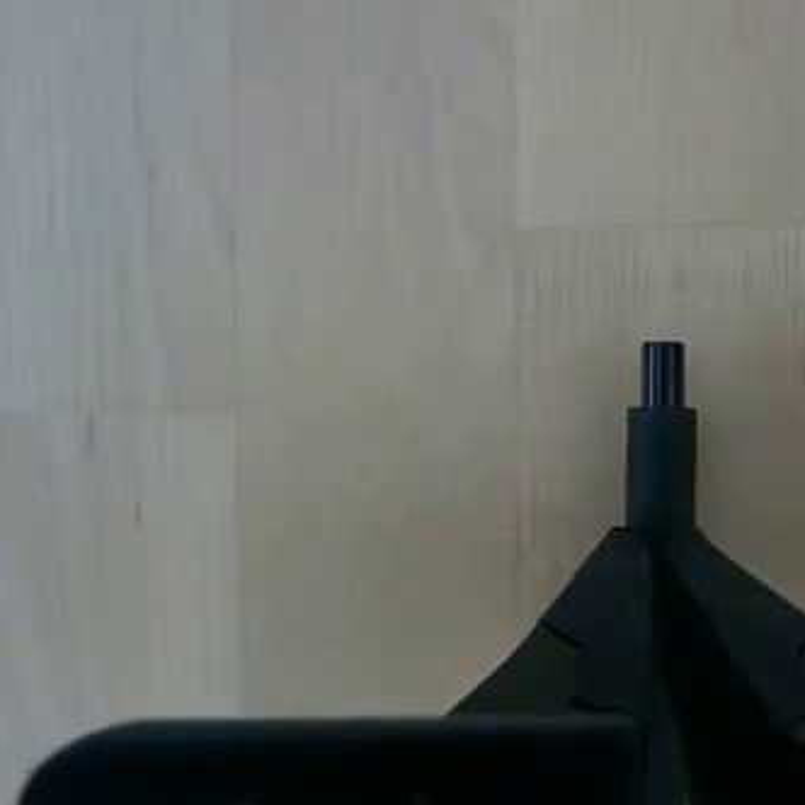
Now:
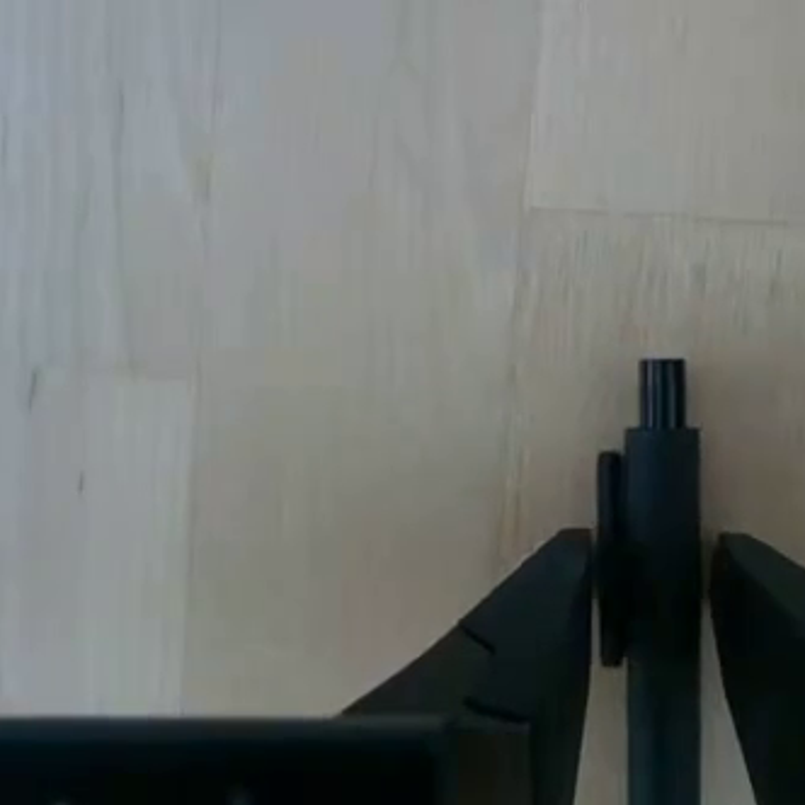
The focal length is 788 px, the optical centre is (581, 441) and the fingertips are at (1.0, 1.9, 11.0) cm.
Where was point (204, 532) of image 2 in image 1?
[251, 550]
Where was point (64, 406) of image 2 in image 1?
[118, 446]
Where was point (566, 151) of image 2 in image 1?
[550, 181]
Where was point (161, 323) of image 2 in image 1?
[200, 364]
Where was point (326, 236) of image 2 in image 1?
[342, 275]
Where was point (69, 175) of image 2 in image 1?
[114, 246]
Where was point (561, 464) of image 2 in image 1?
[569, 452]
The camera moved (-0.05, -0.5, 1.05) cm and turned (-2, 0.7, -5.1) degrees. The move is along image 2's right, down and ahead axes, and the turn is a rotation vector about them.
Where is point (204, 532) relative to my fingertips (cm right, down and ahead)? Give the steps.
In image 1: (251, 550)
Lens distortion: small
With the camera's turn undone = (251, 550) rotated by (2, -0.7, 5.1) degrees = (234, 492)
Parallax in y = 492 − 532 = -40 px
Pixels from centre = 492 − 441 = 51 px
Depth = (focal length × move down − pixels from centre × move ahead) / parallax = (788 × (-0.5) − 51 × 1.05) / (-40) = (-394 − 53.55) / (-40) = -447.55 / (-40) = 11.2 cm
Right of the camera = (x − centre x) × depth / focal length = (204 − 581) × 11.2 / 788 = -5.4 cm
Down from the camera = (y − centre y) × depth / focal length = (532 − 441) × 11.2 / 788 = 1.3 cm
Offset = (right, down, depth) − fingertips = (-5.4, 1.3, 11.2) − (1.0, 1.9, 11.0) = (-6.4, -0.6, 0.2) cm
Would closing now pinch that exact spot? no
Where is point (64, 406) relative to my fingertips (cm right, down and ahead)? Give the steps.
In image 1: (118, 446)
Lens distortion: small
With the camera's turn undone = (118, 446) rotated by (2, -0.7, 5.1) degrees = (107, 376)
Parallax in x = 107 − 64 = 43 px
Pixels from centre = 107 − 581 = -474 px
Depth = (focal length × move right − pixels from centre × move ahead) / parallax = (788 × (-0.05) − (-474) × 1.05) / 43 = (-39.4 − (-497.7)) / 43 = 458.3 / 43 = 10.7 cm
Right of the camera = (x − centre x) × depth / focal length = (64 − 581) × 10.7 / 788 = -7.0 cm
Down from the camera = (y − centre y) × depth / focal length = (406 − 441) × 10.7 / 788 = -0.5 cm
Offset = (right, down, depth) − fingertips = (-7.0, -0.5, 10.7) − (1.0, 1.9, 11.0) = (-8.0, -2.4, -0.3) cm
Would closing now pinch that exact spot? no
